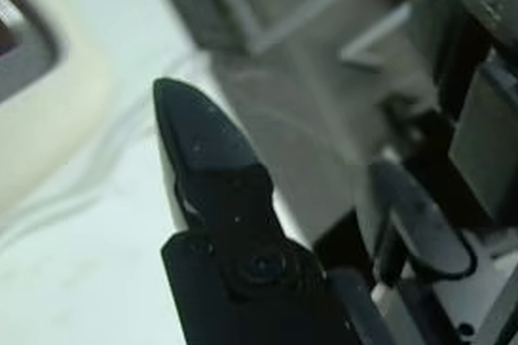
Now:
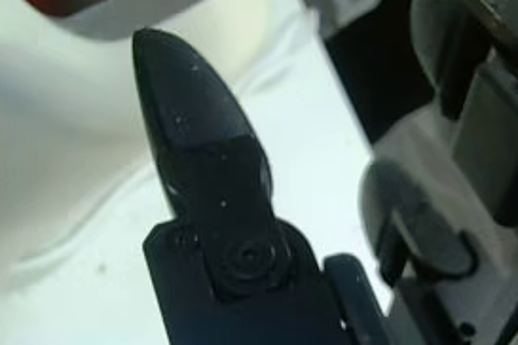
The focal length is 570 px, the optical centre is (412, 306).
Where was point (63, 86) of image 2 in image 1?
out of view
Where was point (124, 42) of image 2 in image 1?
out of view
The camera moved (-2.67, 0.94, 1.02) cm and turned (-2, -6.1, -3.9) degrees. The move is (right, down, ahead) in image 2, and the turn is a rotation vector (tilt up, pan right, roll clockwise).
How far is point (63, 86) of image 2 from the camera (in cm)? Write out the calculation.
Match in image 1: out of view, so can't triangulate
Estimated depth ~ 10.3 cm
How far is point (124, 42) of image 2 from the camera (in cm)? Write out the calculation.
Match in image 1: out of view, so can't triangulate
Estimated depth ~ 11.7 cm
